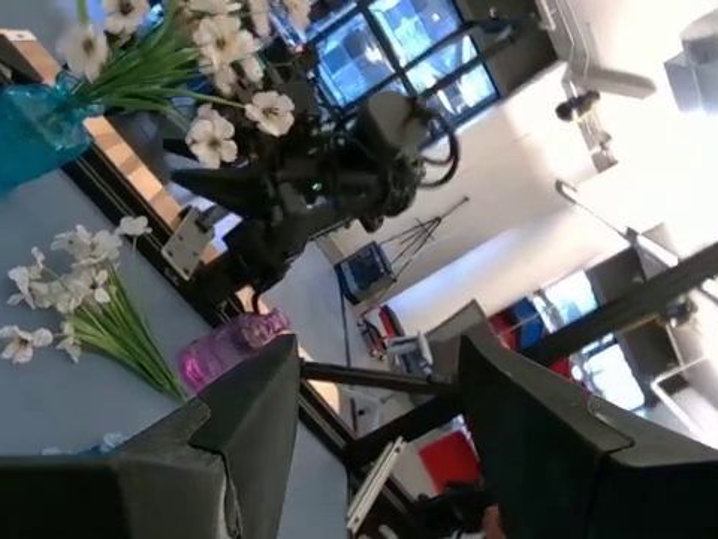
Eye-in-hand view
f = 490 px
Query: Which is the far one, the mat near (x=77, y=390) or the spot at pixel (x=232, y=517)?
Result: mat near (x=77, y=390)
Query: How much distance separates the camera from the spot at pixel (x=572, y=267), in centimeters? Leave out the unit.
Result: 489.9
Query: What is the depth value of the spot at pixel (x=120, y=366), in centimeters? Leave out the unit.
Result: 45.6
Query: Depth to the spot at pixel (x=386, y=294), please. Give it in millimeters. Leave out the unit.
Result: 5199
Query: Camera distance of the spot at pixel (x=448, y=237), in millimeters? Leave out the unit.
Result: 5112
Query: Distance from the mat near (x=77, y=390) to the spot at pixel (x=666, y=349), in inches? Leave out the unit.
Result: 217.8
